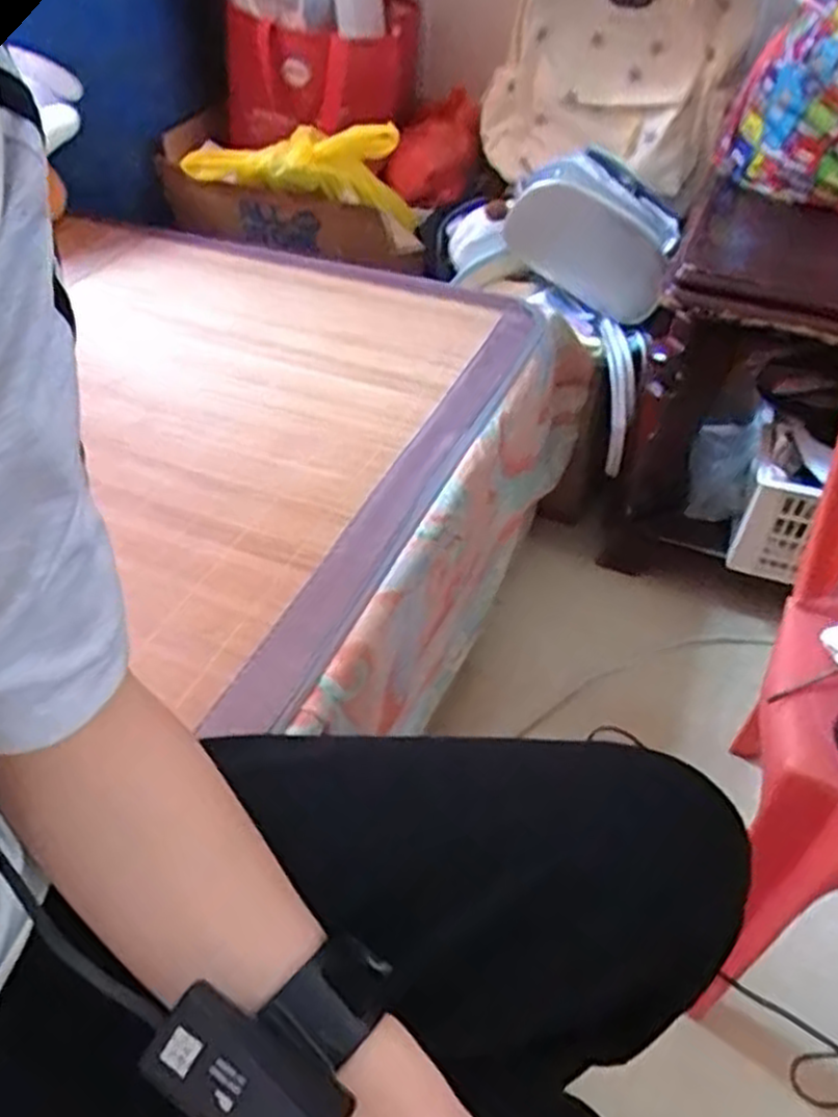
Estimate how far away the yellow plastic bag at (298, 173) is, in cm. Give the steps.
Opposite edges: (178, 162), (417, 217)
True size ≈ 31.3 cm
Size in the image = sqrt((417 - 178)^2 + (217 - 162)^2) = 245 px
Focal length ≈ 820 px
Distance from the camera = focal length * true size / size in the image = 820 * 31.3 / 245 = 104.8 cm
